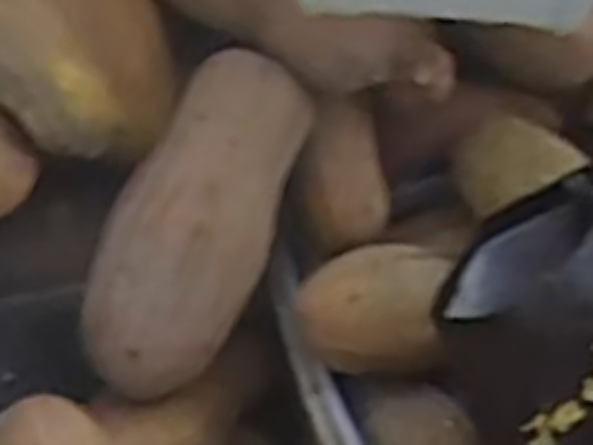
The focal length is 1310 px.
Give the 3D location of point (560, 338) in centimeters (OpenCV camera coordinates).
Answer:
(23.6, 10.4, 116.3)

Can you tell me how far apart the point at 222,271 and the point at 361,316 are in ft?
0.526

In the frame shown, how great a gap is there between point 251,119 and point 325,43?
105 mm

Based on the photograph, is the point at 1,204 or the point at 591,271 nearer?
the point at 591,271

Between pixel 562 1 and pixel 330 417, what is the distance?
469 millimetres

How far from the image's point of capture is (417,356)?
129.8 cm

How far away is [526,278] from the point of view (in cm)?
112.6

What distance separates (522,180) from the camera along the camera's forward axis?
136.5cm

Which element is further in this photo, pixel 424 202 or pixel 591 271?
pixel 424 202

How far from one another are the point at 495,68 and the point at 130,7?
1.243 feet

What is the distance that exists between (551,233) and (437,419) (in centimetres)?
25.3

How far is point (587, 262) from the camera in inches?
44.05

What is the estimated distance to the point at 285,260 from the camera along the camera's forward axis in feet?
4.555

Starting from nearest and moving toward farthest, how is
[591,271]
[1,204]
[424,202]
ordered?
[591,271] < [1,204] < [424,202]

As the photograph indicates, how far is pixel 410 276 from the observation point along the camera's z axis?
130.7 cm

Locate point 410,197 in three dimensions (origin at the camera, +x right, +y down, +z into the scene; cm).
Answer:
(13.0, -2.8, 149.8)

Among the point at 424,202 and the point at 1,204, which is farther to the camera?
the point at 424,202

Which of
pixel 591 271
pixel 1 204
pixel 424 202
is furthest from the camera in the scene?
pixel 424 202

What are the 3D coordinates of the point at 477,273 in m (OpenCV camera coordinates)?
(0.162, 0.046, 1.170)

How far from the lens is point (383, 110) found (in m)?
1.373

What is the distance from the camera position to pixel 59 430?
49.74 inches

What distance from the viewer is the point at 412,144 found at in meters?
1.437

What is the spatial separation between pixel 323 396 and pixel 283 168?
23.8 centimetres
